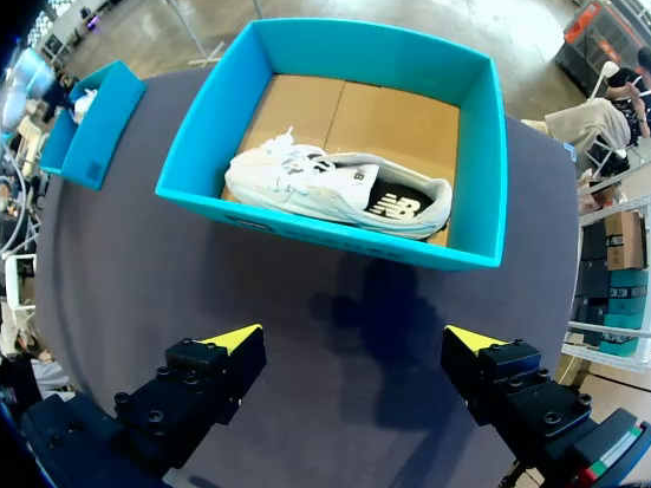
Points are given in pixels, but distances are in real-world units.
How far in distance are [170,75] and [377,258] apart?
0.672m

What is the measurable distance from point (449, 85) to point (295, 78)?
0.271 meters

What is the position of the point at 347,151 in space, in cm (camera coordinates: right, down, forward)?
(3.2, -14.0, 35.9)

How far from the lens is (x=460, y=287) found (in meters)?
0.324

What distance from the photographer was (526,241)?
31.9cm

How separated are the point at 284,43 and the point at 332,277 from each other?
38.2 cm

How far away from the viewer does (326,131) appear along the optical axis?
365 millimetres

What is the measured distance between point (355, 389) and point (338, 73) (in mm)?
513

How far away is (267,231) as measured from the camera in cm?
33.4

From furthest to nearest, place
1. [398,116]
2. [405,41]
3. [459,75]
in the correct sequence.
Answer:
[398,116] > [459,75] > [405,41]

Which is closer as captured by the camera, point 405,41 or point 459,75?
point 405,41

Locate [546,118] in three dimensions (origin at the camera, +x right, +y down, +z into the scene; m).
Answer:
(1.234, -0.726, 0.856)

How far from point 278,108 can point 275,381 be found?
44.1 cm

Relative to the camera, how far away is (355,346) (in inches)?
12.95

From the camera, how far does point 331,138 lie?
1.192 ft

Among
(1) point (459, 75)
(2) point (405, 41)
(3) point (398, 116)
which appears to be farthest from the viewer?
(3) point (398, 116)

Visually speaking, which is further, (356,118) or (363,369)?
(356,118)

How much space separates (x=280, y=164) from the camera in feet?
0.913

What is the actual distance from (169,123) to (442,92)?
54.2 cm

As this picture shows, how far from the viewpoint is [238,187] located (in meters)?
0.303

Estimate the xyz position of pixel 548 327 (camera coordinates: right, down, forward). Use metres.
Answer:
(0.395, 0.157, 0.293)

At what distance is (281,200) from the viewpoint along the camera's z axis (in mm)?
279
